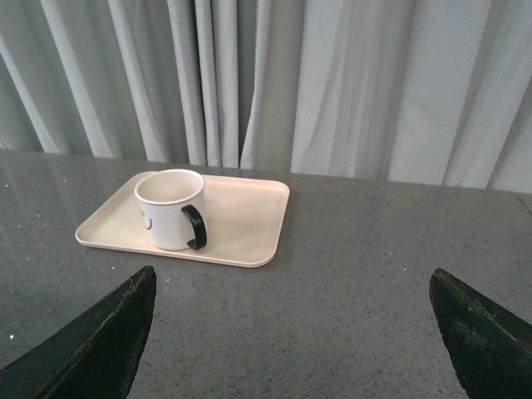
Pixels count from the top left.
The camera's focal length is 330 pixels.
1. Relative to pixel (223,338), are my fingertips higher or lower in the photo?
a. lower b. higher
b. higher
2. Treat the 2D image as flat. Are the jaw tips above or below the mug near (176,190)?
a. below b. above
a. below
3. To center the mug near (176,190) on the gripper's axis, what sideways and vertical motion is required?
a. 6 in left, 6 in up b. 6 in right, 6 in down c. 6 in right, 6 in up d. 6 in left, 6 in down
d. 6 in left, 6 in down
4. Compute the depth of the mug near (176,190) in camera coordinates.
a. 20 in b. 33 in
a. 20 in
